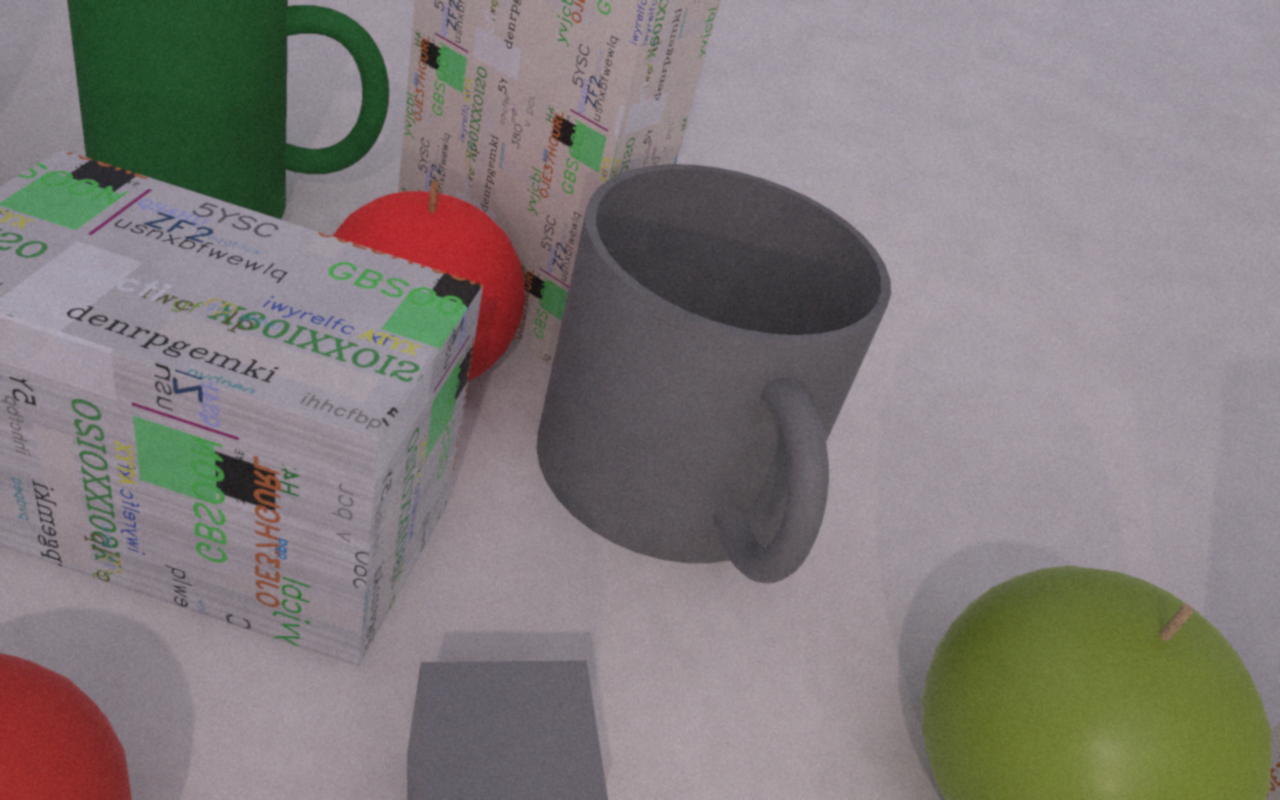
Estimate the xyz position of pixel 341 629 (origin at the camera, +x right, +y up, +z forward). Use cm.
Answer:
(-7.4, -5.7, 26.5)

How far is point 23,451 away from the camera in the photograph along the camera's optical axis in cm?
25.2

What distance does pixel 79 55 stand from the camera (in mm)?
354

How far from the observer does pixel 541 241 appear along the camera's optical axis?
1.187 feet

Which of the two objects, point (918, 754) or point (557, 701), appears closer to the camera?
point (557, 701)

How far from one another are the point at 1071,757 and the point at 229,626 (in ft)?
0.673

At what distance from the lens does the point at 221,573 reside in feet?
0.862

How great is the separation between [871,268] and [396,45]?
0.347 metres

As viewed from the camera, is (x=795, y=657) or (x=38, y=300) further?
(x=795, y=657)

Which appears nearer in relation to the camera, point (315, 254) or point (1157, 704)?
point (1157, 704)

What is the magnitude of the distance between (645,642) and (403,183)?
19.6cm

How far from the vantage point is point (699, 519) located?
0.314 meters

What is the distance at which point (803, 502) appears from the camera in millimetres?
266

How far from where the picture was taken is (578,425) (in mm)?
314

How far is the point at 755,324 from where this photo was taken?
1.208 ft

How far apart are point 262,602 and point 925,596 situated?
0.654 feet

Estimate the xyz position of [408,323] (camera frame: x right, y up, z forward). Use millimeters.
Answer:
(-55, 18, 254)
